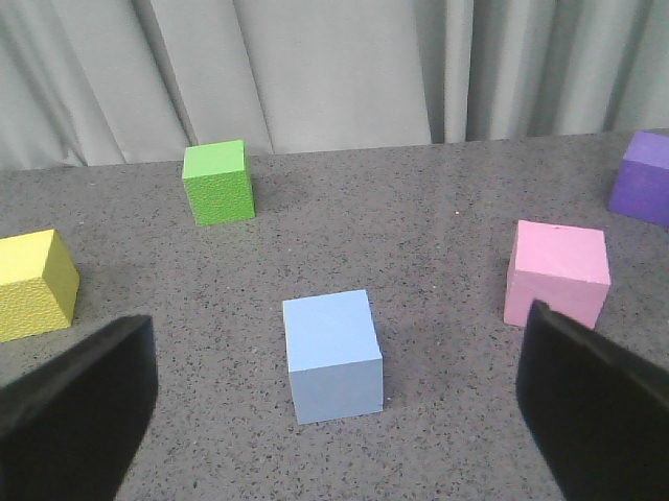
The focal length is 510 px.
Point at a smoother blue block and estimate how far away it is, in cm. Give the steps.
Pixel: (336, 362)
Opposite edges: (325, 296), (342, 416)
Span in the image = sqrt((342 - 325)^2 + (416 - 296)^2) = 121 px
Actual span ≈ 8.2 cm
Depth = focal length * actual span / span in the image = 510 * 8.2 / 121 = 34.6 cm
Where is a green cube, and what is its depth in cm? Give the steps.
Pixel: (216, 180)
Opposite edges: (211, 144), (223, 222)
Span in the image = sqrt((223 - 211)^2 + (222 - 144)^2) = 79 px
Actual span ≈ 8.1 cm
Depth = focal length * actual span / span in the image = 510 * 8.1 / 79 = 52.3 cm
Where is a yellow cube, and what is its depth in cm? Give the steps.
Pixel: (38, 271)
Opposite edges: (39, 232), (39, 332)
Span in the image = 332 - 232 = 100 px
Actual span ≈ 8.3 cm
Depth = focal length * actual span / span in the image = 510 * 8.3 / 100 = 42.3 cm
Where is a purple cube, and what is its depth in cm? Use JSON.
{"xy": [640, 195], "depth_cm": 47.8}
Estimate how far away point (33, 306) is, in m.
0.412
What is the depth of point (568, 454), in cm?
8.5
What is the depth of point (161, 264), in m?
0.488
